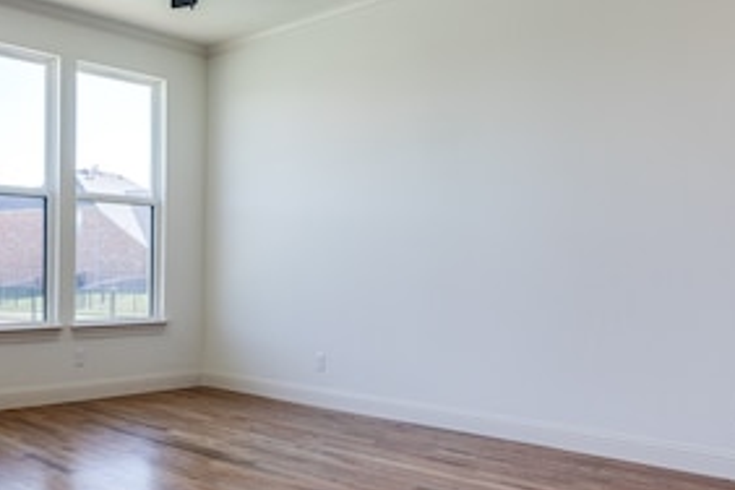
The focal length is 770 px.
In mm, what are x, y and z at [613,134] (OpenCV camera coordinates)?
(1322, -612, 4648)

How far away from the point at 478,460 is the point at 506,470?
8.8 inches

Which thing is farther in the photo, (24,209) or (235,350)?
(235,350)

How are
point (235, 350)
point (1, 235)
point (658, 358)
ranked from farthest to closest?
point (235, 350) → point (1, 235) → point (658, 358)

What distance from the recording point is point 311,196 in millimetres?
5943

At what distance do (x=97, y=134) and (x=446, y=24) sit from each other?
9.11 feet

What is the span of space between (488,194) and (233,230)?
235 centimetres

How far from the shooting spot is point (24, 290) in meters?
5.41

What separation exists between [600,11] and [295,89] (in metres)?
2.31

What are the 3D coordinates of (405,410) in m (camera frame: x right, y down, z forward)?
(0.22, 1.12, 5.34)

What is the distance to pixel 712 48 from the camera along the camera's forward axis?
4.36m

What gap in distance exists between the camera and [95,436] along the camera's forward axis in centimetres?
450

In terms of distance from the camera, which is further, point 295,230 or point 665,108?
point 295,230

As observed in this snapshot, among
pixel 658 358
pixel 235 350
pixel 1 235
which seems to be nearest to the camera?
pixel 658 358

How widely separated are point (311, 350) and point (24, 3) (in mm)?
3309

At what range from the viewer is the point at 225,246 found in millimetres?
6522

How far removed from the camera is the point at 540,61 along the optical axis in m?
4.89

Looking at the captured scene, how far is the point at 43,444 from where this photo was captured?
4241 mm

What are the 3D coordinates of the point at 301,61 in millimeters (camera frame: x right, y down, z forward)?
(-545, -1420, 6030)

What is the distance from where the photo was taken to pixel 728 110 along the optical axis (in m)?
4.32

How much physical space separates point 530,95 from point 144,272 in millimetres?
3335

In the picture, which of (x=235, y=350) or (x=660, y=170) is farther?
(x=235, y=350)

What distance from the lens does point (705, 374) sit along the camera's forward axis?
432cm
